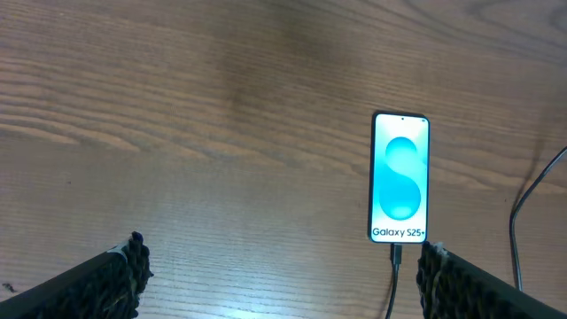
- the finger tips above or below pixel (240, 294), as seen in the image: Above.
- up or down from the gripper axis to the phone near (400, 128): Down.
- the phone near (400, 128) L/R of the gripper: Right.
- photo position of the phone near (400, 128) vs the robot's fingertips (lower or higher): Higher.
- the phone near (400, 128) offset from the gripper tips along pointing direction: 27 cm.
